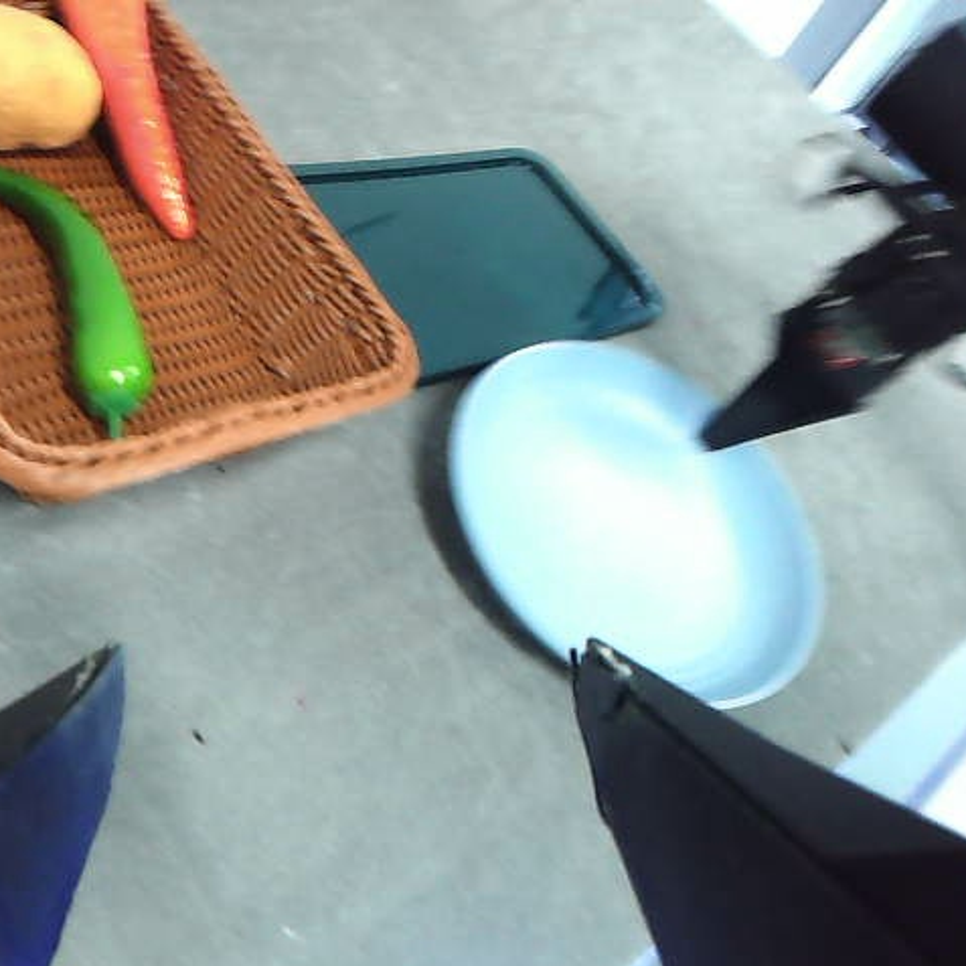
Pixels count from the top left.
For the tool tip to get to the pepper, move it 111 millimetres left, 13 millimetres up and 267 millimetres forward.
